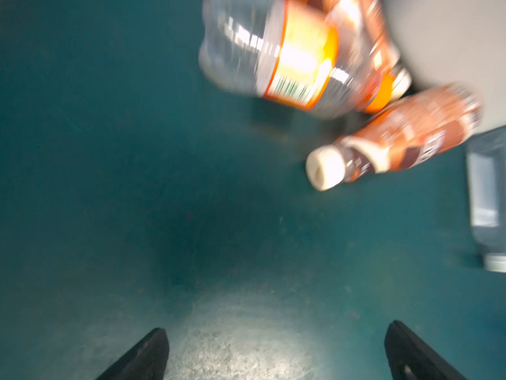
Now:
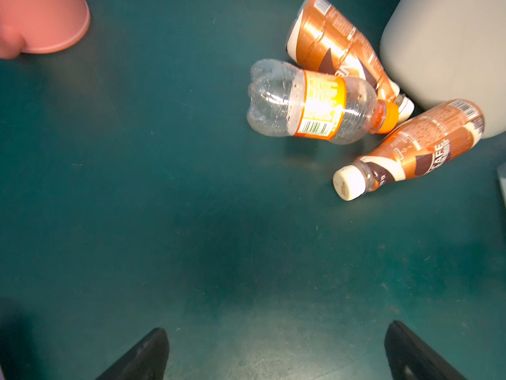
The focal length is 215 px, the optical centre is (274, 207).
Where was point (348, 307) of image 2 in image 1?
[306, 312]
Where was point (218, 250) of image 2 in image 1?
[146, 241]
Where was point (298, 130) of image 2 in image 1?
[269, 87]
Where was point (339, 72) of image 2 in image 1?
[332, 15]
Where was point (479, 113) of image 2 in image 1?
[479, 104]
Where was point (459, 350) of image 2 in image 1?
hidden
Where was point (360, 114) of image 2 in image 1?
[350, 80]
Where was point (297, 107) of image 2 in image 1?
[271, 53]
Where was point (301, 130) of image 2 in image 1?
[273, 88]
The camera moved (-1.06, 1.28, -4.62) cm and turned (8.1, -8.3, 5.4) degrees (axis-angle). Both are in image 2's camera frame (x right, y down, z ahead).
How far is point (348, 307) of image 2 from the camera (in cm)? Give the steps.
In image 1: (306, 312)
Lens distortion: small, but non-square pixels can throw off triangulation
Depth by eye: about 20.9 cm
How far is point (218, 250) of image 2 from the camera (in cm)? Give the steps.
In image 1: (146, 241)
Lens distortion: small
Corrected for the turn = (146, 241) rotated by (-8.1, 8.3, -5.4) degrees = (186, 280)
Disparity in x = 186 - 218 = -32 px
Pixels from centre = 186 - 274 = -88 px
Depth = (focal length * move right - pixels from centre * move ahead) / disparity = (215 * (-1.06) - (-88) * (-4.62)) / (-32) = (-227.9 - 406.56) / (-32) = -634.46 / (-32) = 19.8 cm
